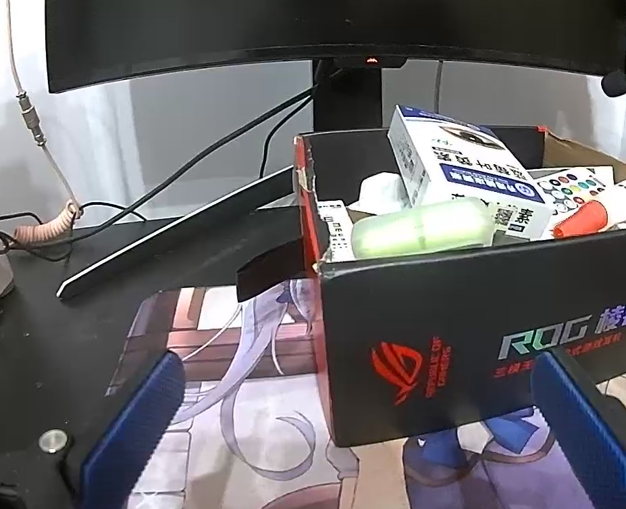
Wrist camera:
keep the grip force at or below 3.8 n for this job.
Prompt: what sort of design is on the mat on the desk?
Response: it has an anime-style illustration with long pale purple hair.

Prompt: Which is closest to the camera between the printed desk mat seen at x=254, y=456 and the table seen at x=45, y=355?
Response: The printed desk mat

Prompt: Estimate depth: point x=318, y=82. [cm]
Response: 38.7 cm

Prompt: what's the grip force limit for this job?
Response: 3.8 n

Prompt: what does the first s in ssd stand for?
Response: solid

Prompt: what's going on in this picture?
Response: an open black rog box full of small items sits on a desk in front of a monitor, with gripper fingers on either side.

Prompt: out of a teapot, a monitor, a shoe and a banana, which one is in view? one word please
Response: monitor

